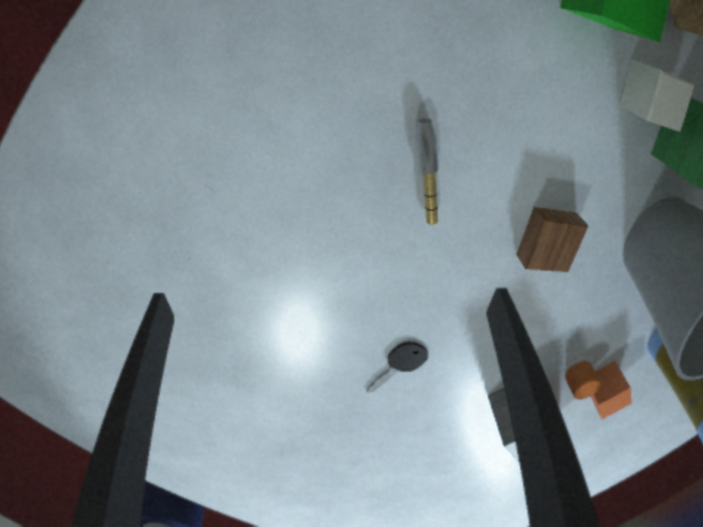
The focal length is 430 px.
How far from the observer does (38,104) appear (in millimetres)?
165

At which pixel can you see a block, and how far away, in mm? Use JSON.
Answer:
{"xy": [551, 240], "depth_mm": 216}

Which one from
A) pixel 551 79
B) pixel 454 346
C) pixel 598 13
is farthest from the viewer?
pixel 454 346

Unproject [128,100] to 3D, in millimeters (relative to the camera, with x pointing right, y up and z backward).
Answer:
(-104, 77, -172)

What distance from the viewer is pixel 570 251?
22.1 cm

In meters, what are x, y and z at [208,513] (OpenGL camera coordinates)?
(-0.767, -1.367, -1.986)

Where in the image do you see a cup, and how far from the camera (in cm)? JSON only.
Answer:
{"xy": [692, 275], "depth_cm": 17.3}

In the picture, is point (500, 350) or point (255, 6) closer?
point (500, 350)

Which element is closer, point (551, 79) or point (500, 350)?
point (500, 350)

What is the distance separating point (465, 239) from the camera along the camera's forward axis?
0.756 feet

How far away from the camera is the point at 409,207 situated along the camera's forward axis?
0.217 meters

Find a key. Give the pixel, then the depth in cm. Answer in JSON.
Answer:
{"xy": [402, 362], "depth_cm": 28.1}

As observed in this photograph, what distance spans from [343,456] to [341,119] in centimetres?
29.1

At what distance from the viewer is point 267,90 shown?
6.98 inches

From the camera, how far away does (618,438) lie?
404mm

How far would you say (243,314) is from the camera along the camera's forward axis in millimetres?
252

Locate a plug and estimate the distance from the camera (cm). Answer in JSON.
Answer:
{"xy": [428, 166], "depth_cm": 19.4}

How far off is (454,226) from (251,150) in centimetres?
11.2

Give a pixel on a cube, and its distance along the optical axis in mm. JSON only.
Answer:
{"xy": [656, 95], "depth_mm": 158}

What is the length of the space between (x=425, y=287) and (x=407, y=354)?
0.180 ft

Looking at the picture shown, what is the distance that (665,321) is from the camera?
0.190 meters

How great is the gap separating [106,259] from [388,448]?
275mm

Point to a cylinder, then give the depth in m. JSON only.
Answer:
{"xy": [582, 379], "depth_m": 0.292}
